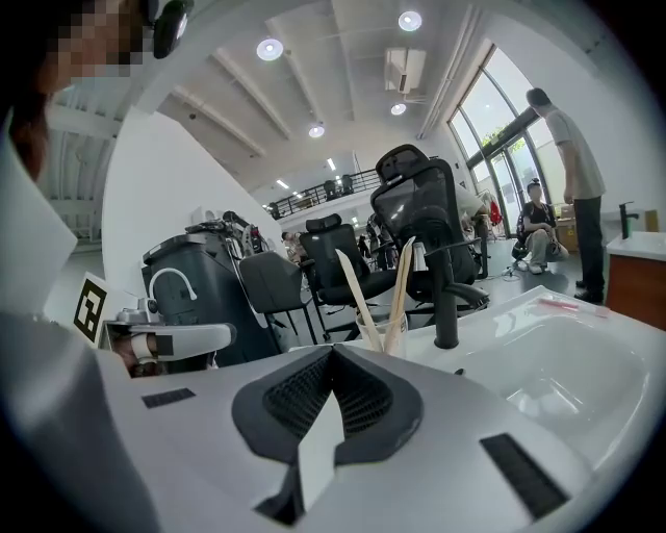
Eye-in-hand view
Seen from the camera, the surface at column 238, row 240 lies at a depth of 1.141 m.
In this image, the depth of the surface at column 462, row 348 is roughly 0.213 m.
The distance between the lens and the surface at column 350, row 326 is 1.122 m.
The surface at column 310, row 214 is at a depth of 5.373 m.
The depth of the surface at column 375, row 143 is 4.758 m.
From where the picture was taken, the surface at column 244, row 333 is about 0.906 m away.
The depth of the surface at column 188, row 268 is 0.705 m.
